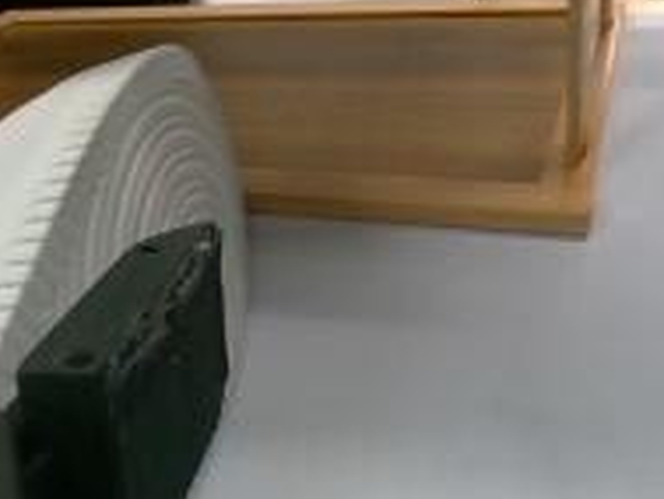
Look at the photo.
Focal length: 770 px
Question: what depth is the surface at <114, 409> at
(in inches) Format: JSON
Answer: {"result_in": 2.7}

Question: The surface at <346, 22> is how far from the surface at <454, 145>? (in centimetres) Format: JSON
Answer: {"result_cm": 17.8}

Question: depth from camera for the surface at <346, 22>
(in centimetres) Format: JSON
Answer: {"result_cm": 48.3}

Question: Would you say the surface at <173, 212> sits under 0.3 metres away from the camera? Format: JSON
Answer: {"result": true}

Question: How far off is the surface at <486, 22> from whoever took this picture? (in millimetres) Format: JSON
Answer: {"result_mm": 446}

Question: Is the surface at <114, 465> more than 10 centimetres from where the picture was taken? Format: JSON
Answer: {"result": false}

